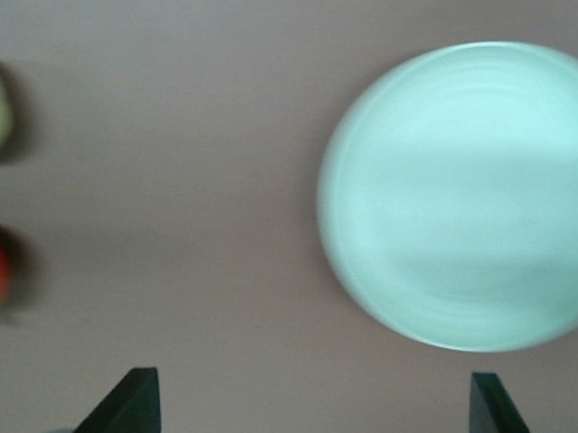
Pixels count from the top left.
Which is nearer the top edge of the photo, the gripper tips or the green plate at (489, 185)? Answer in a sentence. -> The green plate at (489, 185) is nearer the top of the photo than the gripper tips.
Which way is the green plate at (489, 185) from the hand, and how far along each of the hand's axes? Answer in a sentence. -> 11.2 cm right, 3.7 cm up and 23.0 cm forward to get there.
